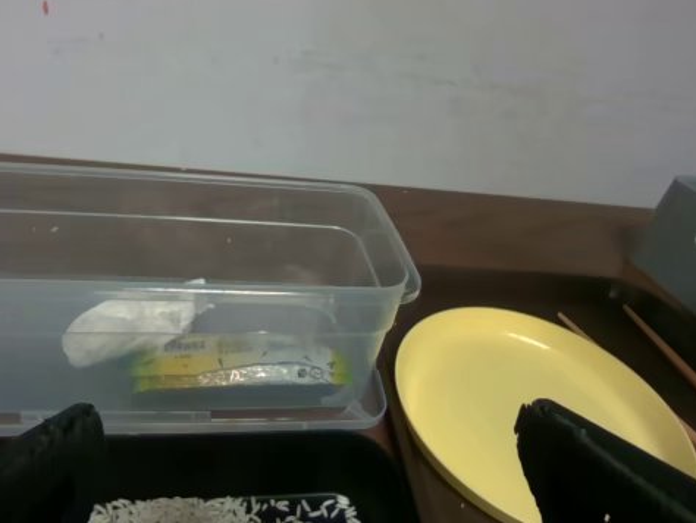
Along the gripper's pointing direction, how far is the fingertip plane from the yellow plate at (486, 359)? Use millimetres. 218 millimeters
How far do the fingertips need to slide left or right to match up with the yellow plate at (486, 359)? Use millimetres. right by 134 millimeters
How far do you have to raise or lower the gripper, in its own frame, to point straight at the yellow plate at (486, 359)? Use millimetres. down by 152 millimeters
